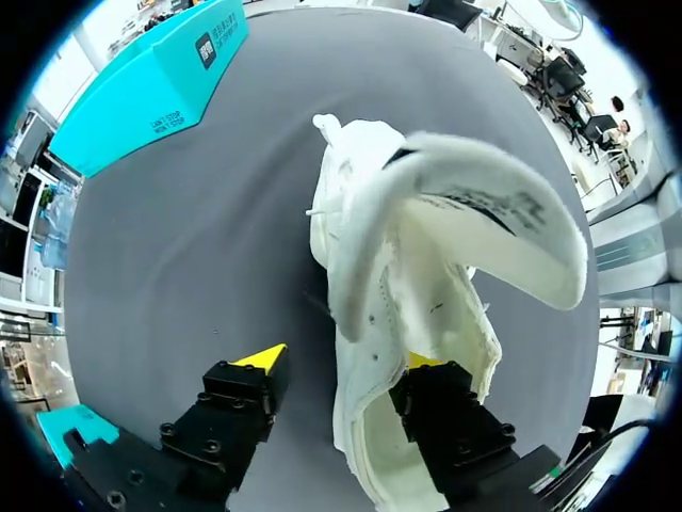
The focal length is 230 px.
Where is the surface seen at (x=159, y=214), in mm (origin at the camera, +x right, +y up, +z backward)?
(-196, 51, -184)

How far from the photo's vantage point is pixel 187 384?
0.15 meters

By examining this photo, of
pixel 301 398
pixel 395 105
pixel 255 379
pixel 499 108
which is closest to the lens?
pixel 255 379

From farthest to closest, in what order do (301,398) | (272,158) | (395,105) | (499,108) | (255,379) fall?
1. (499,108)
2. (395,105)
3. (272,158)
4. (301,398)
5. (255,379)

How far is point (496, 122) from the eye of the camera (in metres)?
0.24

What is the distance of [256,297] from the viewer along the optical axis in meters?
0.17

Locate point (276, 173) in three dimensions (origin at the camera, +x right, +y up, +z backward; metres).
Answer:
(-0.060, 0.084, -0.197)

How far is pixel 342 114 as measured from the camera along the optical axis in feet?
0.71

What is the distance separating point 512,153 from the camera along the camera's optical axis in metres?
0.23

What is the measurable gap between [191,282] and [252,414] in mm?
154

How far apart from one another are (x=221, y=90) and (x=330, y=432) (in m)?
0.44

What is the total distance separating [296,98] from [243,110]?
0.07m

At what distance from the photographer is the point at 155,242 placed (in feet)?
0.58

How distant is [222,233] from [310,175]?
3.82 inches

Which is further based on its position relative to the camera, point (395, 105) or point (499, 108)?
point (499, 108)

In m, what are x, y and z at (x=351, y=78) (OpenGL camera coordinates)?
(0.017, 0.252, -0.235)

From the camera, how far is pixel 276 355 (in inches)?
3.90

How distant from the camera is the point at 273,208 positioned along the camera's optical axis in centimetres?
19.0

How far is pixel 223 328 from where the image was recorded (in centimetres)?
16.8

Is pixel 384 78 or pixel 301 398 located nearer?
pixel 301 398

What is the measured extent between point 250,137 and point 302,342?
8.45 inches

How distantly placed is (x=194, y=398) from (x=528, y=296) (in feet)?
1.20

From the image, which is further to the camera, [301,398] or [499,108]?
[499,108]
